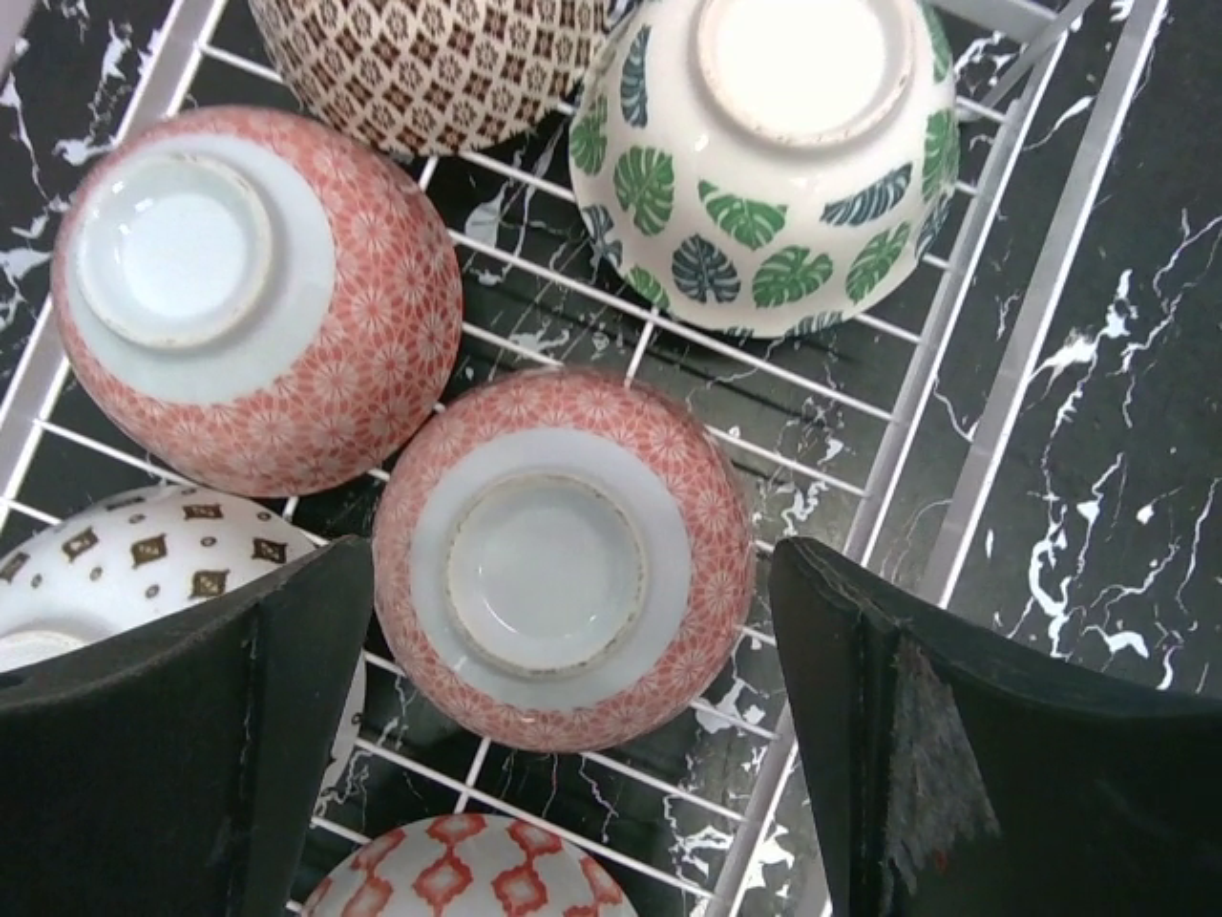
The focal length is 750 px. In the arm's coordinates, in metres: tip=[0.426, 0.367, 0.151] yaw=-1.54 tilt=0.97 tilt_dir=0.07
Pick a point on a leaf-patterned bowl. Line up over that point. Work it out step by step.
Leaf-patterned bowl: pixel (766, 144)
Spot straight below the gripper: (581, 547)
Error right in the picture: about 0.046 m
Error up in the picture: about 0.099 m
Picture right, in the arm's axes = (cos(yaw), sin(yaw)) = (cos(-1.54), sin(-1.54)) = (0.031, -1.000)
Picture up, in the arm's axes = (-sin(yaw), cos(yaw)) = (1.000, 0.031)
Move = error right * picture right + error up * picture up = 0.046 * (0.031, -1.000) + 0.099 * (1.000, 0.031) = (0.100, -0.043) m
Target = tip + move = (0.426, 0.367) + (0.100, -0.043) = (0.526, 0.324) m
Length of the move = sqrt(0.100^2 + (-0.043)^2) = 0.109 m
Lined up before moving (within 0.02 m)? 0.109 >= 0.02, so no
